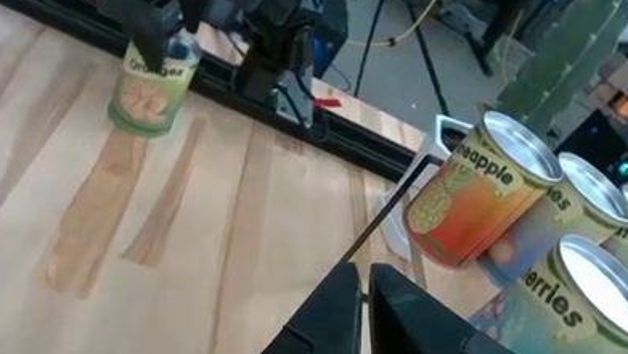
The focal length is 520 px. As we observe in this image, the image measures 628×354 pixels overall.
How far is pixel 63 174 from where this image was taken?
1.525 ft

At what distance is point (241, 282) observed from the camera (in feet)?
1.559

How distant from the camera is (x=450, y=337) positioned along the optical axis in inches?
2.84

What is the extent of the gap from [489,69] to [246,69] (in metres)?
4.033

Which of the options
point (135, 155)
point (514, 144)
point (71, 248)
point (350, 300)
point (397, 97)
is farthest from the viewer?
point (397, 97)

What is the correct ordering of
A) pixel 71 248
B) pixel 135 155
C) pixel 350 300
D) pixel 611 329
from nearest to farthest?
pixel 350 300, pixel 611 329, pixel 71 248, pixel 135 155

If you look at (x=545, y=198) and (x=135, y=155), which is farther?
(x=135, y=155)

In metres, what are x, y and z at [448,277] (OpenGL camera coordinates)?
(0.098, -0.073, -0.378)

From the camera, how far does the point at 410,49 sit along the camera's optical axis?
12.738 ft

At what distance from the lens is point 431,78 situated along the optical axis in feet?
11.978

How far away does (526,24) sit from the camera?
4.470 meters

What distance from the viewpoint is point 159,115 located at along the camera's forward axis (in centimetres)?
53.7

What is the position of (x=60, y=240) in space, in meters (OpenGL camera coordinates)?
(-0.200, -0.050, -0.416)

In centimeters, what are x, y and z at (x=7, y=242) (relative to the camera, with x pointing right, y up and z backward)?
(-22.9, -4.9, -39.3)

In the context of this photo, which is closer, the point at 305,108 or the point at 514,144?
the point at 514,144

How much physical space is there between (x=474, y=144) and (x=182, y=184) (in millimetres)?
299

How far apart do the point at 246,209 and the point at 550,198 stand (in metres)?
0.299

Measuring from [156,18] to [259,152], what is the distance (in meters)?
0.247

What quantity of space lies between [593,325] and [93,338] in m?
0.320

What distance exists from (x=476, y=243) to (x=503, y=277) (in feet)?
0.159

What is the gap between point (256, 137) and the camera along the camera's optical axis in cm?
65.4

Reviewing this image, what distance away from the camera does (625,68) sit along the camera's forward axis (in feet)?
15.714

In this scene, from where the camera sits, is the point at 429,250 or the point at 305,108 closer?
the point at 429,250
